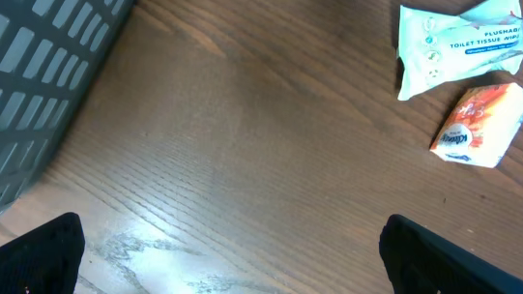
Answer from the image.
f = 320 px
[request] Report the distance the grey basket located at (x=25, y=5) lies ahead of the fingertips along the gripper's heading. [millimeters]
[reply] 102
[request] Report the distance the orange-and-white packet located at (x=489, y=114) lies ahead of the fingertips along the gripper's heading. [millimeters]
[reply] 170
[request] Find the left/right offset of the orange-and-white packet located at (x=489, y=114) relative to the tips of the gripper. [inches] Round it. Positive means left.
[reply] -9
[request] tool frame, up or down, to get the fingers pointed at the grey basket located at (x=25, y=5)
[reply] up
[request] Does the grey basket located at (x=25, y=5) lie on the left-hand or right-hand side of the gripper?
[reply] left
